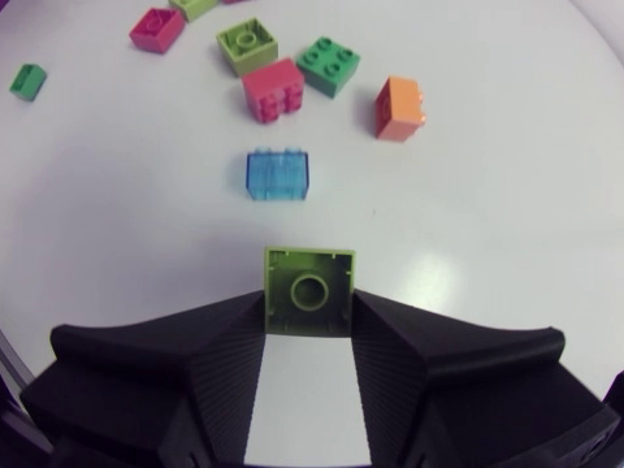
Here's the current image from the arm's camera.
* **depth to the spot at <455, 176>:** 7 inches
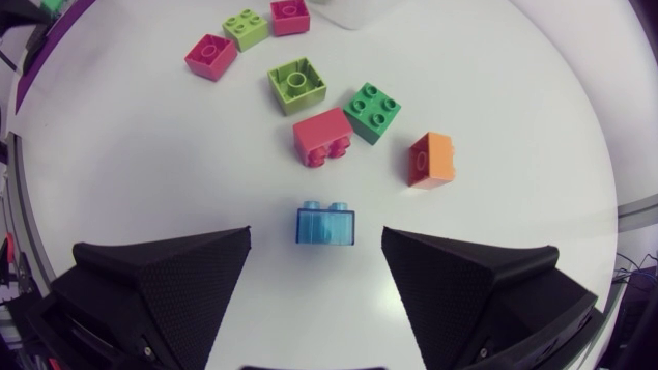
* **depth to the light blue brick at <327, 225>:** 5 inches
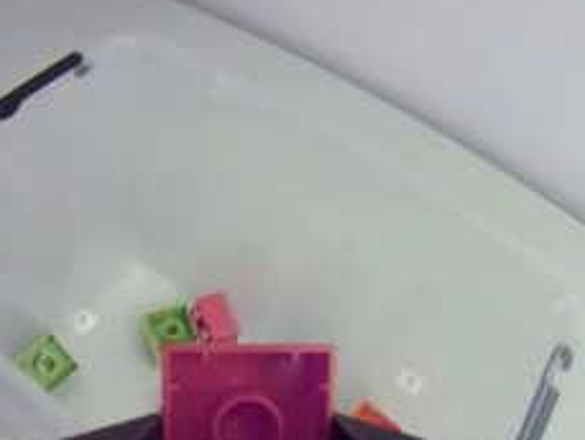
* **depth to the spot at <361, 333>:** 12 inches
